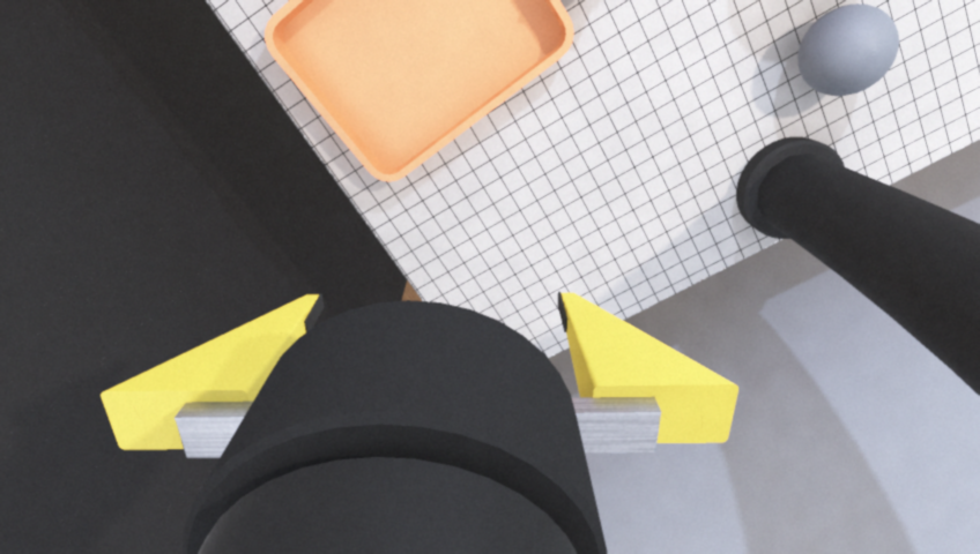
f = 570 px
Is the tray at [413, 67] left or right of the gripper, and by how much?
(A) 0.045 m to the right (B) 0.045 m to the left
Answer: B
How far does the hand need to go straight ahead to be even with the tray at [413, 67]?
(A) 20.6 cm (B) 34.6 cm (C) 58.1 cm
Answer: B
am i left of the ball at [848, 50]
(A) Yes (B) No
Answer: A
